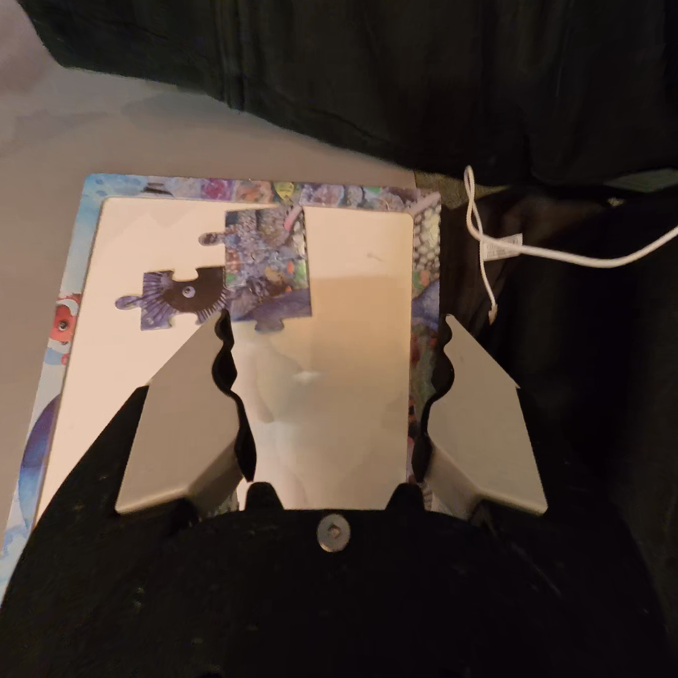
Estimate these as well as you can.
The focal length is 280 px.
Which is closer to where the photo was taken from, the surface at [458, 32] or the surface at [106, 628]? the surface at [106, 628]
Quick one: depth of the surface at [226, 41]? 12.3 centimetres
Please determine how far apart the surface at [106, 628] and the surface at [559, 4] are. 25.2 centimetres
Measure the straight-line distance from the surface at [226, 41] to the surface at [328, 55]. 4.4 centimetres
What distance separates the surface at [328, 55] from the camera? 12.9 centimetres
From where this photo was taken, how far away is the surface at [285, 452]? 14.7 centimetres
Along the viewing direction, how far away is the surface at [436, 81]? 14.0 centimetres
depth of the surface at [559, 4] 13.0 centimetres
